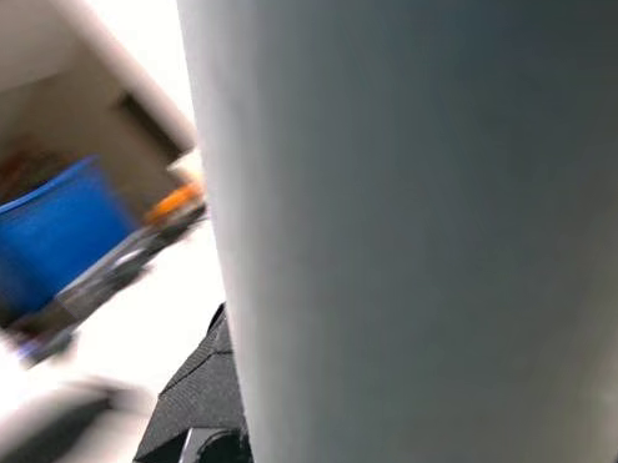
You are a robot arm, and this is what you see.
Q: Please verify whether the lens is less than 3 inches from the spot at 365,9. Return JSON.
A: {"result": true}
Q: camera to the spot at 341,127 distance pls
Answer in inches. Return JSON.
A: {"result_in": 1.7}
Q: Does the gap between the lens and the spot at 460,152 exceed 1.2 inches? Return JSON.
A: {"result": true}
Q: Who is nearer to the camera, the spot at 232,446 or the spot at 402,111? Return JSON.
A: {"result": "spot at 402,111"}
Q: Guess how far the spot at 265,194 is from the lens. Answer in inches. Return JSON.
A: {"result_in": 1.9}
Q: what depth is the spot at 176,461 at
Answer in inches. Return JSON.
A: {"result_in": 2.4}
